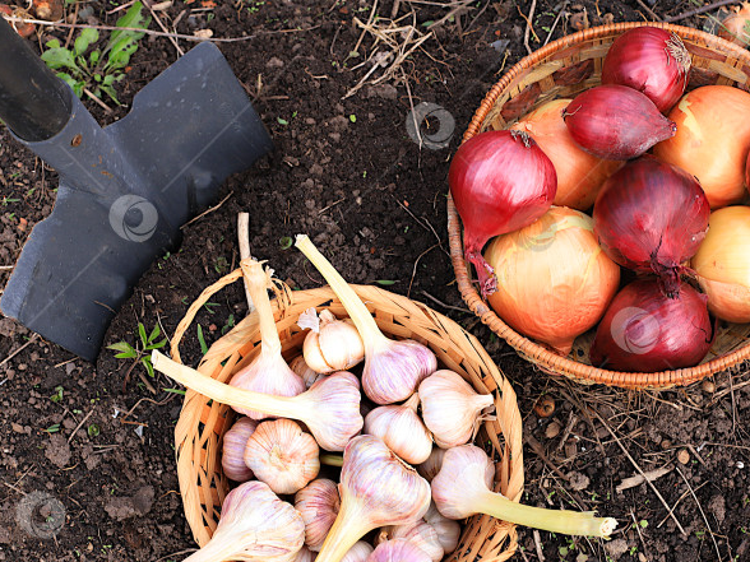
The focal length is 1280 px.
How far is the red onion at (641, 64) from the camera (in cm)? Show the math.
Endpoints: (610, 47), (687, 83)
Actual span ~ 5.4 cm
Apparent span = sqrt((687 - 610)**2 + (83 - 47)**2) = 85 px
Depth = focal length * actual span / apparent span = 1280 * 5.4 / 85 = 81.3 cm
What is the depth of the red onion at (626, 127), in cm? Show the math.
Endpoints: (565, 124), (675, 124)
Actual span ~ 6.9 cm
Apparent span = 675 - 565 = 110 px
Depth = focal length * actual span / apparent span = 1280 * 6.9 / 110 = 80.3 cm
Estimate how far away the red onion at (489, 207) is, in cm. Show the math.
Endpoints: (485, 131), (485, 297)
Actual span ~ 10.3 cm
Apparent span = 297 - 131 = 166 px
Depth = focal length * actual span / apparent span = 1280 * 10.3 / 166 = 79.4 cm
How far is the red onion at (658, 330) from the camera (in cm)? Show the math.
Endpoints: (595, 334), (712, 333)
Actual span ~ 7.4 cm
Apparent span = sqrt((712 - 595)**2 + (334 - 333)**2) = 117 px
Depth = focal length * actual span / apparent span = 1280 * 7.4 / 117 = 81.0 cm
